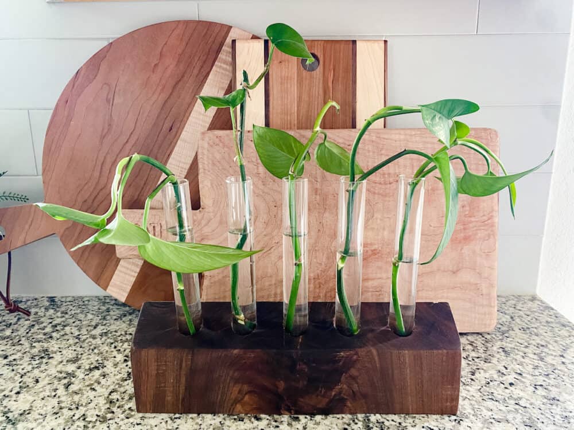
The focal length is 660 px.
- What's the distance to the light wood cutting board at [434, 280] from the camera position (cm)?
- About 72.8 centimetres
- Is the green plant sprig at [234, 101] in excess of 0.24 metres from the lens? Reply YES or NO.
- YES
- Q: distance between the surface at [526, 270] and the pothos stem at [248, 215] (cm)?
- About 40.8 centimetres
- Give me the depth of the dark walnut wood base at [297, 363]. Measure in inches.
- About 24.1 inches
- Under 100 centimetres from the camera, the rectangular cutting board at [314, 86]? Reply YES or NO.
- YES
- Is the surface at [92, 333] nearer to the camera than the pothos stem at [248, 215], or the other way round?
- The pothos stem at [248, 215]
